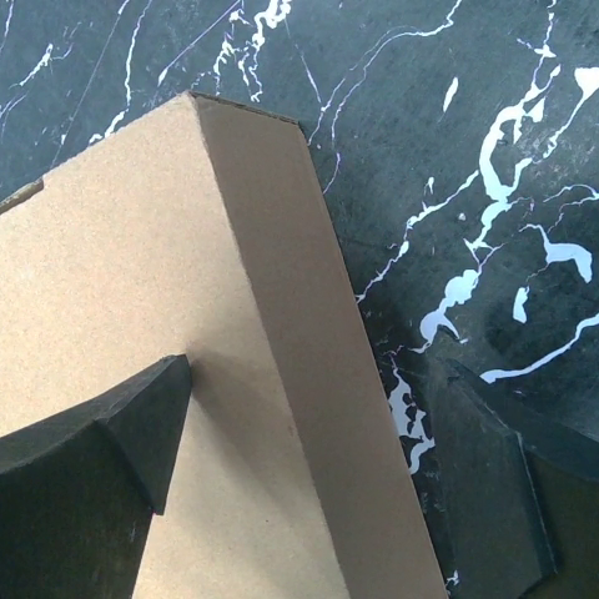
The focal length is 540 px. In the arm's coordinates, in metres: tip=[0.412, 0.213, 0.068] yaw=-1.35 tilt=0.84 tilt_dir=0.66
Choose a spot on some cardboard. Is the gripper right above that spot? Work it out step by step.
Cardboard: at (160, 255)
Where the gripper would land: (306, 368)
Error right in the image ≈ -0.036 m
Error up in the image ≈ 0.032 m
Image right, in the arm's axes = (cos(yaw), sin(yaw)) = (cos(-1.35), sin(-1.35)) = (0.219, -0.976)
Image up, in the arm's axes = (-sin(yaw), cos(yaw)) = (0.976, 0.219)
Move = error right × image right + error up × image up = -0.036 × (0.219, -0.976) + 0.032 × (0.976, 0.219) = (0.023, 0.042) m
New position = tip + move = (0.412, 0.213) + (0.023, 0.042) = (0.435, 0.255) m
Distance to move = √(0.023² + 0.042²) = 0.048 m
Lined up (within 0.02 m)? 0.048 ≥ 0.02, so no
